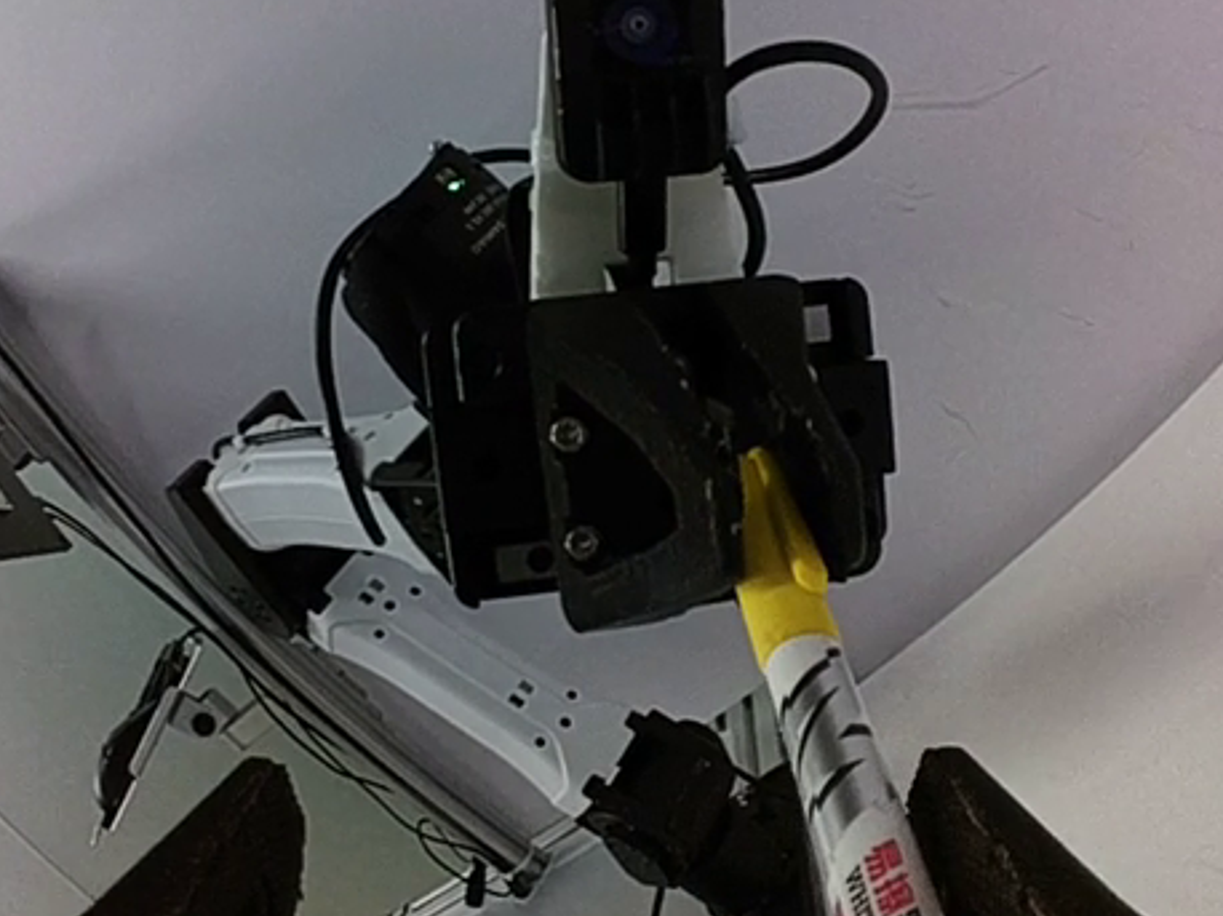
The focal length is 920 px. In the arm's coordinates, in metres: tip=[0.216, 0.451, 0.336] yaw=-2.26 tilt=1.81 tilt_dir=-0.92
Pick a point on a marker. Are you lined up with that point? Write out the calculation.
Marker: pixel (834, 725)
Where the gripper would land if lowered straight down: below the picture
Gap right in the picture ≈ 0.024 m
Gap up in the picture ≈ -0.005 m (measured parallel to the ground, though from here the point appears above the landing spot)
Picture right, in the arm's axes = (cos(yaw), sin(yaw)) = (cos(-2.26), sin(-2.26)) = (-0.636, -0.772)
Picture up, in the arm's axes = (-sin(yaw), cos(yaw)) = (0.772, -0.636)
Move = gap right × picture right + gap up × picture up = 0.024 × (-0.636, -0.772) + (-0.005) × (0.772, -0.636) = (-0.019, -0.015) m
Goal = tip + move = (0.216, 0.451) + (-0.019, -0.015) = (0.197, 0.436) m
Distance to move = √((-0.019)² + (-0.015)²) = 0.024 m
Lined up (within 0.02 m)? 0.024 ≥ 0.02, so no
